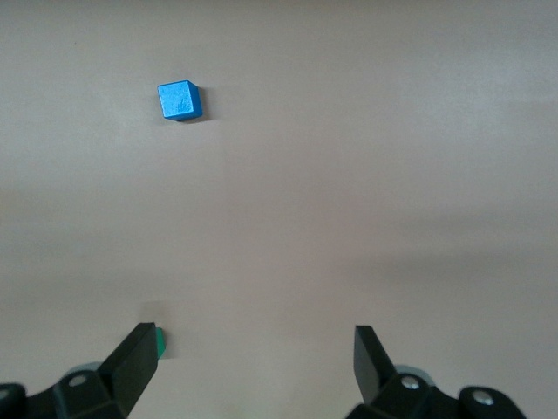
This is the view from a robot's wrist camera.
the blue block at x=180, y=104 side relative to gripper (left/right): left
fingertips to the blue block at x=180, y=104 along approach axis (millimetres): 366
